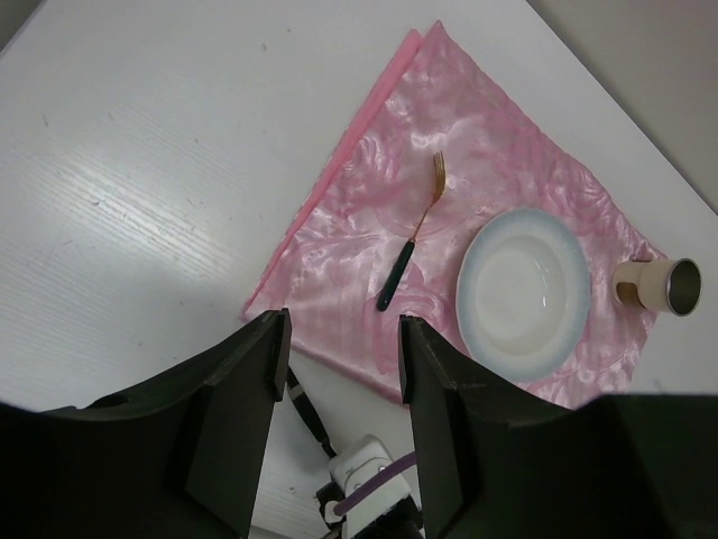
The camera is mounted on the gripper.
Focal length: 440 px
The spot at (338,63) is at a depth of 46 cm.
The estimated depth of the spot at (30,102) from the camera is 35 cm.
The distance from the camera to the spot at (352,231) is 46 cm.
